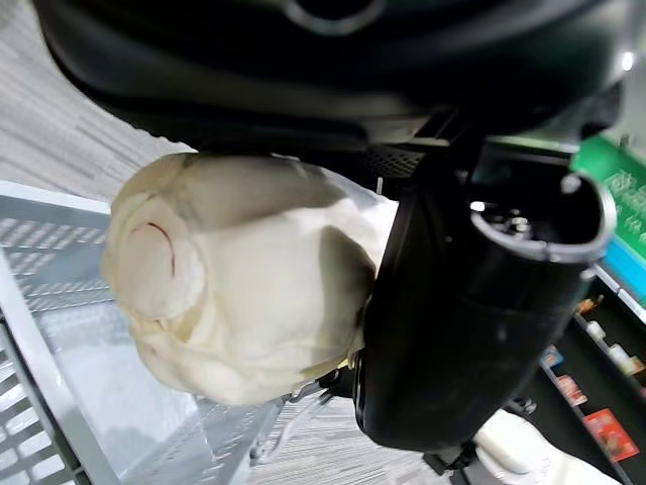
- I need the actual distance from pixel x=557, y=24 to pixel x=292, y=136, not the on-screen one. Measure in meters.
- 0.053 metres
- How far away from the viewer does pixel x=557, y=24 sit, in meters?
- 0.046 metres
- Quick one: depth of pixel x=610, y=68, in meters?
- 0.052 metres
